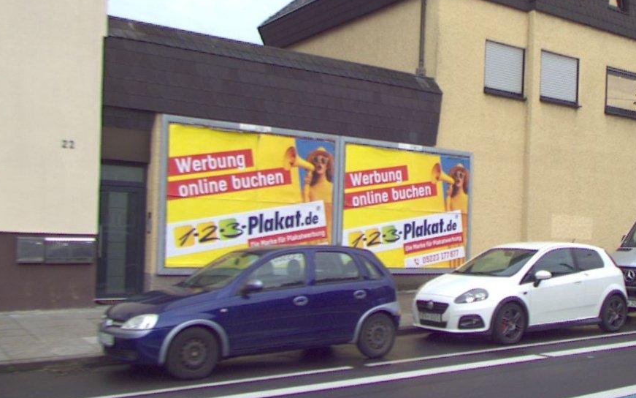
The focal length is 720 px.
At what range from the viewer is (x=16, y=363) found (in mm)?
8492

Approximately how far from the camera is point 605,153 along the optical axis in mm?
19536

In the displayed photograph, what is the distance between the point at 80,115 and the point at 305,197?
4.64 m

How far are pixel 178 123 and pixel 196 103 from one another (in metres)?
0.51

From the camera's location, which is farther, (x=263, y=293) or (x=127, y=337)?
(x=263, y=293)

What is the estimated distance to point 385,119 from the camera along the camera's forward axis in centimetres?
1595

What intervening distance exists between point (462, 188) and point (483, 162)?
972mm

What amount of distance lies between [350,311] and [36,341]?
13.3ft

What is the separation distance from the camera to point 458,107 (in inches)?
677

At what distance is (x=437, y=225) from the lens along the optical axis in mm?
16745

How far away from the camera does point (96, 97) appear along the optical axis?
12621mm

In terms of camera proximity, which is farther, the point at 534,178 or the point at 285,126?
the point at 534,178

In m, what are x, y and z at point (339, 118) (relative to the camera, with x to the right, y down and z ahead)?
(0.48, -1.63, 15.38)

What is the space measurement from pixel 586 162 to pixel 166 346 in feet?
48.2

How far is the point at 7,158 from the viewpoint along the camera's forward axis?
1194cm

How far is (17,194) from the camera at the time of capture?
1199 centimetres

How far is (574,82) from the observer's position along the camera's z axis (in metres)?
19.0

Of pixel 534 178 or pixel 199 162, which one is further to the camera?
pixel 534 178

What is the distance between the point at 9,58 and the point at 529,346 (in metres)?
9.04

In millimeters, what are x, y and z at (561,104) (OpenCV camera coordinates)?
(6375, -2357, 18656)

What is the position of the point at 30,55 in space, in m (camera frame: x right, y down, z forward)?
(-4.59, -2.19, 12.13)

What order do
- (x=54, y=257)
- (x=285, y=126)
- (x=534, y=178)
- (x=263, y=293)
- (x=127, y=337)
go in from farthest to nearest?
(x=534, y=178)
(x=285, y=126)
(x=54, y=257)
(x=263, y=293)
(x=127, y=337)

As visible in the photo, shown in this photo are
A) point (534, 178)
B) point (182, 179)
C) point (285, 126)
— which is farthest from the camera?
point (534, 178)
